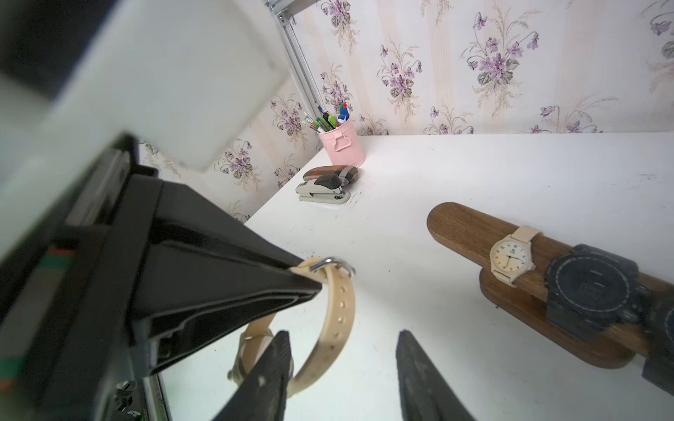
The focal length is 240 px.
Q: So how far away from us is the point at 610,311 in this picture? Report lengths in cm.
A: 16
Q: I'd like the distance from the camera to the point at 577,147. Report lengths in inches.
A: 15
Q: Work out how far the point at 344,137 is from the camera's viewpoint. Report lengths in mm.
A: 568
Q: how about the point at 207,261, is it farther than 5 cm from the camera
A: Yes.
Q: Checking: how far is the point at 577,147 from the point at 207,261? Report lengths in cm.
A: 55
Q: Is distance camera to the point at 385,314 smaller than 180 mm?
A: No.
